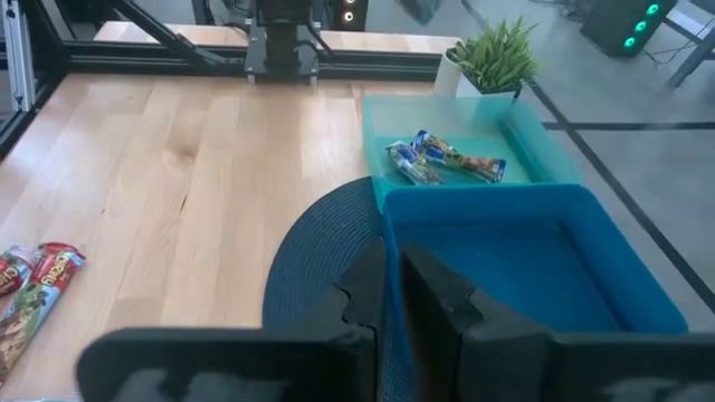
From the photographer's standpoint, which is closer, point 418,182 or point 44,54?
point 418,182

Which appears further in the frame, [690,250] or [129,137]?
[690,250]

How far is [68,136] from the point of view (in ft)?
1.659

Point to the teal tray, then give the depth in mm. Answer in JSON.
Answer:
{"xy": [525, 145], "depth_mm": 555}

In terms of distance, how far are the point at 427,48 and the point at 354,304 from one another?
81.6cm

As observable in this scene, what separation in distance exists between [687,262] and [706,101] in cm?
203.0

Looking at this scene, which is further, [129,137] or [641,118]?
[641,118]

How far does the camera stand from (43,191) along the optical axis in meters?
0.438

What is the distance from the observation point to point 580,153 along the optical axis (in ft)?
7.275

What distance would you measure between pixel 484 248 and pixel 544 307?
94 mm

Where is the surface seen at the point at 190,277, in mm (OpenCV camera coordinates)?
(-179, 85, 385)

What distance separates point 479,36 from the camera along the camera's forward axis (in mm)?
557

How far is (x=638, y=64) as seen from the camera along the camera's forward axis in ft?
10.657

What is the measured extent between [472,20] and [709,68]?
2.229m

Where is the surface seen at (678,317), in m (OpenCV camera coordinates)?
(0.305, 0.113, 0.337)

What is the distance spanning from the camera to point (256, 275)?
395 millimetres

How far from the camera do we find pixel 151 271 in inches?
15.10

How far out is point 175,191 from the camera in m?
0.461
